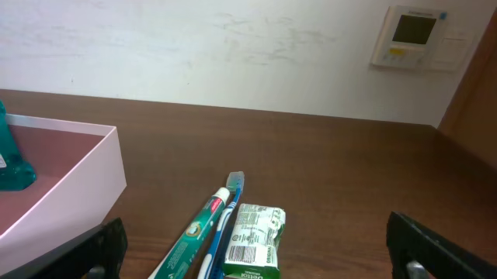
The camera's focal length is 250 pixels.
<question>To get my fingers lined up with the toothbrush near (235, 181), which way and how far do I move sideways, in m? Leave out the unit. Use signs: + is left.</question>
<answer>0.017</answer>
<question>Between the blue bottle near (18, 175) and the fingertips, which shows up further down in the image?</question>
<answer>the fingertips</answer>
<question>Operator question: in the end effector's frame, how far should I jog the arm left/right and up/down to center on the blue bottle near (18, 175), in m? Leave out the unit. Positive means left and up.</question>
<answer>0.284, -0.099</answer>
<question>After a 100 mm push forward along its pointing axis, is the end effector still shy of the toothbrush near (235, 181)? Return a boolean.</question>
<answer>true</answer>
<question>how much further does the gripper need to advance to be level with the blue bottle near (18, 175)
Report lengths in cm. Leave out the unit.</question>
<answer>18.8</answer>
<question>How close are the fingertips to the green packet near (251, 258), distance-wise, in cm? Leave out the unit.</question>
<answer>16.1</answer>
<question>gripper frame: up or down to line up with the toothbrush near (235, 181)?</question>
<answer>down</answer>
